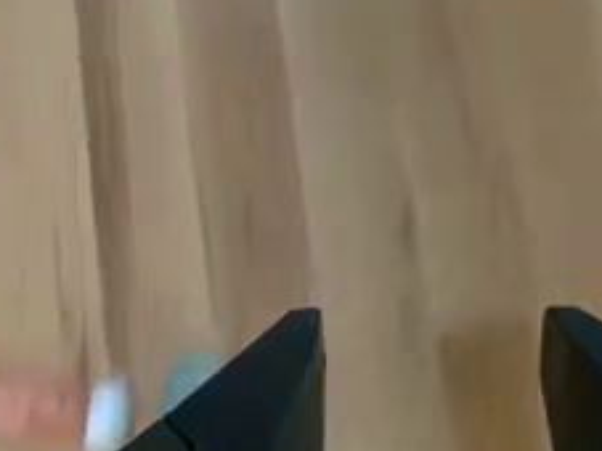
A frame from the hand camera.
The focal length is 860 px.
Quick one: depth of the point at (460, 415) (mm)? Answer in JSON. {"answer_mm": 337}
For this image, determine the depth of the point at (1, 163). I need it in mm. Answer in JSON. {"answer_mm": 371}
What depth does the camera see the point at (3, 412) at (mm)? Answer in JSON. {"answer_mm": 357}
Depth reading at the point at (208, 439) (mm)? Answer in JSON. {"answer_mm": 72}
For this image, determine the depth of the point at (385, 57). I need it in mm. Answer in JSON. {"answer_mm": 359}
How far apart, point to point, are the point at (385, 57) and the point at (460, 415) (mm)? Answer in JSON. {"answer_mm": 149}
